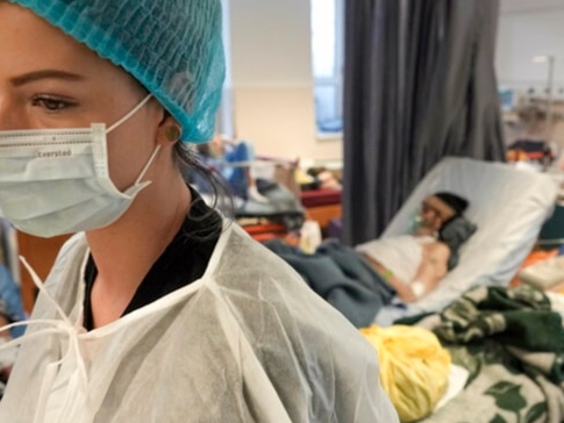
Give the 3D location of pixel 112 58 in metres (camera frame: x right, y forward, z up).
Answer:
(-0.19, 0.66, 0.17)

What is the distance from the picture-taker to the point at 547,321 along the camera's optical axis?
1866 mm

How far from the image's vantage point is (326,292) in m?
2.19

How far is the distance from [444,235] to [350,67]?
3.69 feet

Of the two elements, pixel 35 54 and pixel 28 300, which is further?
pixel 28 300

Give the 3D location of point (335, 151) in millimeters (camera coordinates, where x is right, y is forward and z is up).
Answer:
(545, 6506, 628)

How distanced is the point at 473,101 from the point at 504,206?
545 mm

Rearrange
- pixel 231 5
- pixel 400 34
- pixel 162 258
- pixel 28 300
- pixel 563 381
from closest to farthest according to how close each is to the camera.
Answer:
pixel 162 258 → pixel 563 381 → pixel 28 300 → pixel 400 34 → pixel 231 5

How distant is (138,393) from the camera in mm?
670

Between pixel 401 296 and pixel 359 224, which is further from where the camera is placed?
pixel 359 224

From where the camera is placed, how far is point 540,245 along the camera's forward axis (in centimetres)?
307

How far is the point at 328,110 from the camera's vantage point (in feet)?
22.6

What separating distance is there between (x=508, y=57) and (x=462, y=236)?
5956 mm

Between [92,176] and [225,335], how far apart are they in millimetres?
238

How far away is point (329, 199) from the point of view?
485cm

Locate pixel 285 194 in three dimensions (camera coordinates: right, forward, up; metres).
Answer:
(0.01, 3.99, 0.11)

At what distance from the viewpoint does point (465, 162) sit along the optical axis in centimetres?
308

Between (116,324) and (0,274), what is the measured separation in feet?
7.30

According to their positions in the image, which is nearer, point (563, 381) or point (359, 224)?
point (563, 381)

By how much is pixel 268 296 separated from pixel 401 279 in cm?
210

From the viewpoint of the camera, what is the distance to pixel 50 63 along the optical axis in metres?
0.64

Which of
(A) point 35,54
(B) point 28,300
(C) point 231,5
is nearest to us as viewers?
(A) point 35,54

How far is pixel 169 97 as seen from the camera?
0.73m
